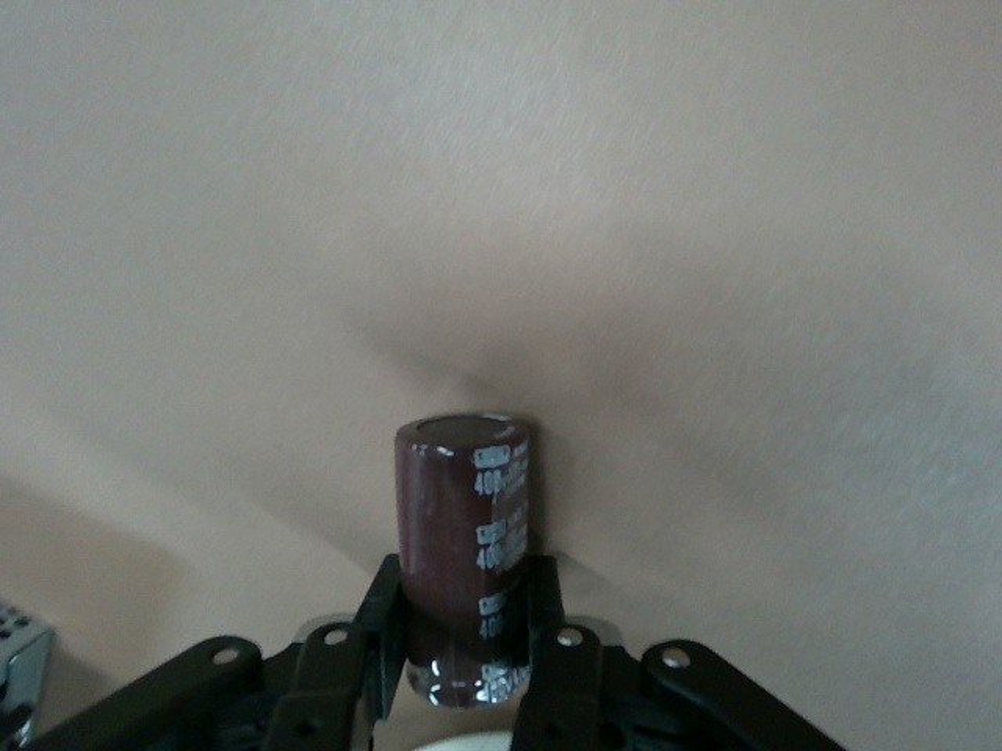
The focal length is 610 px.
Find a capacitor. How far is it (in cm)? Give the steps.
Position in the image: (461, 462)
Edges: (461, 415), (461, 706)
Apparent size = 706 - 415 = 291 px
Physical size ~ 6.6 cm
Depth = focal length * physical size / apparent size = 610 * 6.6 / 291 = 13.8 cm
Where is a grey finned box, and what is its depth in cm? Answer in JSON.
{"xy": [25, 637], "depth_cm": 18.8}
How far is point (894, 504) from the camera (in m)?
0.141
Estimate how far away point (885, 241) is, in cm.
12.8
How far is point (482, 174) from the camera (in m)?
0.138
